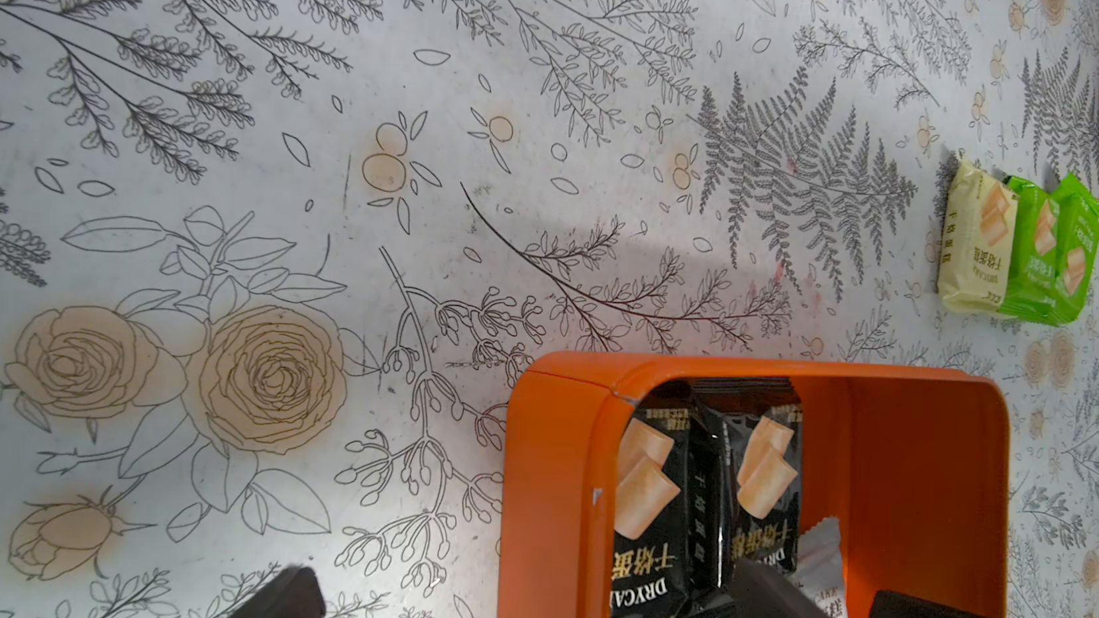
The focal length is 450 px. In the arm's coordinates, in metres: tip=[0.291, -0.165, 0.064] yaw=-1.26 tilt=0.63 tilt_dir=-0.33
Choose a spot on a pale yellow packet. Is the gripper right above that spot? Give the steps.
Pale yellow packet: at (980, 222)
Spot straight below the gripper: (446, 498)
Offset right in the image ≈ 0.296 m
Offset up in the image ≈ 0.109 m
Image right, in the arm's axes = (cos(yaw), sin(yaw)) = (cos(-1.26), sin(-1.26)) = (0.306, -0.952)
Image up, in the arm's axes = (-sin(yaw), cos(yaw)) = (0.952, 0.306)
Move = offset right × image right + offset up × image up = 0.296 × (0.306, -0.952) + 0.109 × (0.952, 0.306) = (0.194, -0.248) m
Goal = tip + move = (0.291, -0.165) + (0.194, -0.248) = (0.485, -0.413) m
Length of the move = √(0.194² + (-0.248)²) = 0.315 m
Lined up (within 0.02 m)? 0.315 ≥ 0.02, so no
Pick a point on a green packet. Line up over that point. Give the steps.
Green packet: at (1028, 302)
Spot straight below the gripper: (446, 498)
Offset right in the image ≈ 0.346 m
Offset up in the image ≈ 0.068 m
Image right, in the arm's axes = (cos(yaw), sin(yaw)) = (cos(-1.26), sin(-1.26)) = (0.306, -0.952)
Image up, in the arm's axes = (-sin(yaw), cos(yaw)) = (0.952, 0.306)
Move = offset right × image right + offset up × image up = 0.346 × (0.306, -0.952) + 0.068 × (0.952, 0.306) = (0.171, -0.309) m
Goal = tip + move = (0.291, -0.165) + (0.171, -0.309) = (0.462, -0.474) m
Length of the move = √(0.171² + (-0.309)²) = 0.353 m
Lined up to begin with (within 0.02 m)? 0.353 ≥ 0.02, so no
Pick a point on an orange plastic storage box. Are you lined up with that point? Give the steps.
Orange plastic storage box: at (904, 465)
Spot straight below the gripper: (446, 498)
Offset right in the image ≈ 0.204 m
Offset up in the image ≈ -0.006 m (as if seen from straight overhead; perspective puts the point's pixel above the landing spot)
Image right, in the arm's axes = (cos(yaw), sin(yaw)) = (cos(-1.26), sin(-1.26)) = (0.306, -0.952)
Image up, in the arm's axes = (-sin(yaw), cos(yaw)) = (0.952, 0.306)
Move = offset right × image right + offset up × image up = 0.204 × (0.306, -0.952) + (-0.006) × (0.952, 0.306) = (0.057, -0.196) m
Goal = tip + move = (0.291, -0.165) + (0.057, -0.196) = (0.348, -0.361) m
Length of the move = √(0.057² + (-0.196)²) = 0.204 m
Lined up (within 0.02 m)? 0.204 ≥ 0.02, so no
